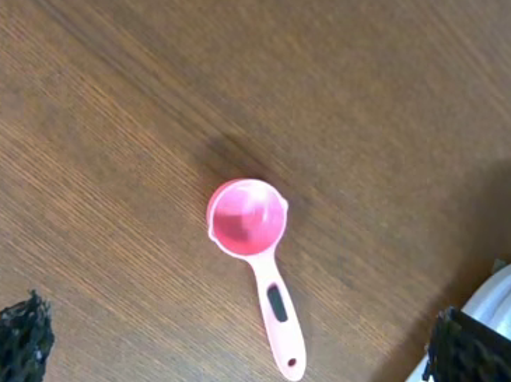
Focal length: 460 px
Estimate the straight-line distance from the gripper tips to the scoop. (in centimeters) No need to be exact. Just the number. 19
